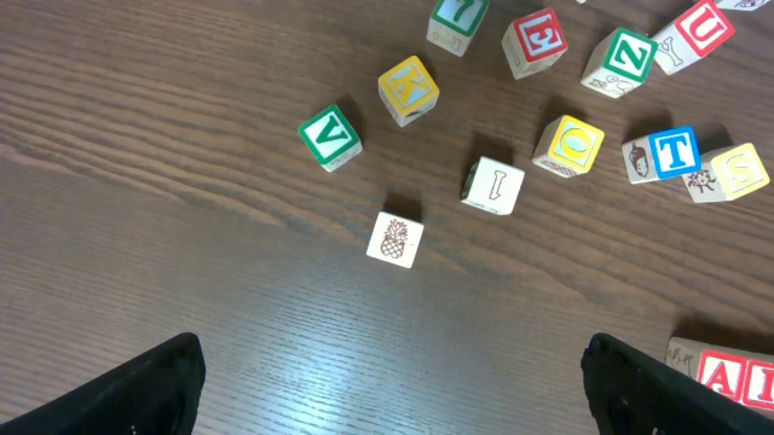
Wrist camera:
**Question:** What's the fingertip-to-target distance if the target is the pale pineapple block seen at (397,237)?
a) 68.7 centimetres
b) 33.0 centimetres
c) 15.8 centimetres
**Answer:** c

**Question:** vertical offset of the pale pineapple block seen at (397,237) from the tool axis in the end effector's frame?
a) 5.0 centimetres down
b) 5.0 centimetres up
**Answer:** a

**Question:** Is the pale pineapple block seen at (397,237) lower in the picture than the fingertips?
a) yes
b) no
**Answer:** b

